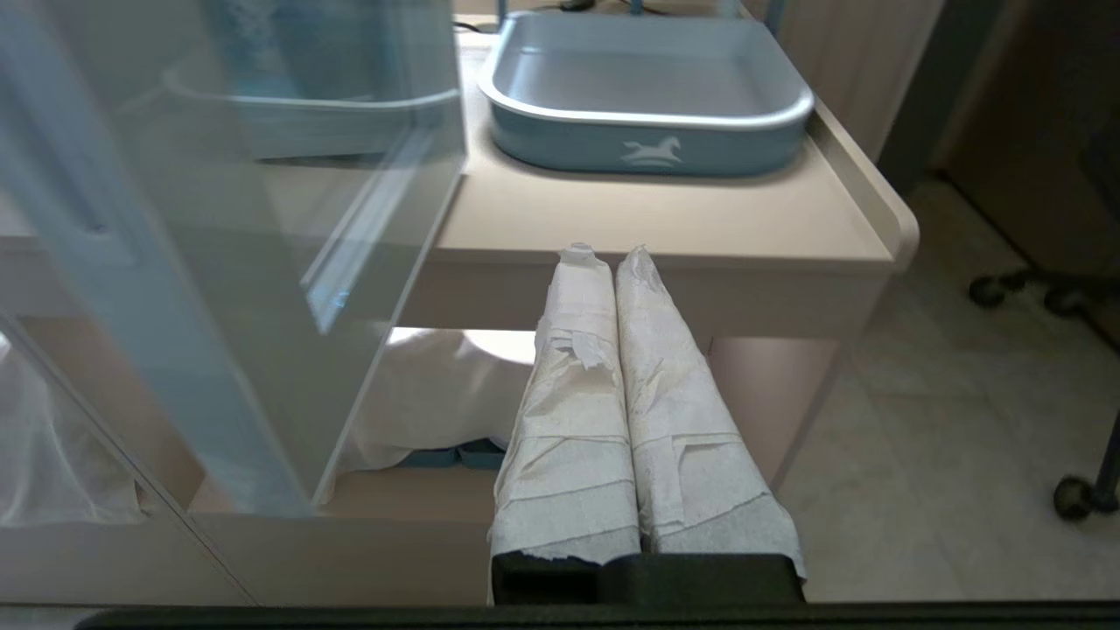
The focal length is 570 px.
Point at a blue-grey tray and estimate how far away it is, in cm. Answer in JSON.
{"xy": [648, 87], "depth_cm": 72.9}
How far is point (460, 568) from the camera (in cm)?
92.0
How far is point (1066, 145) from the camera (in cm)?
177.9
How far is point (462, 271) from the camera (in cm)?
48.4
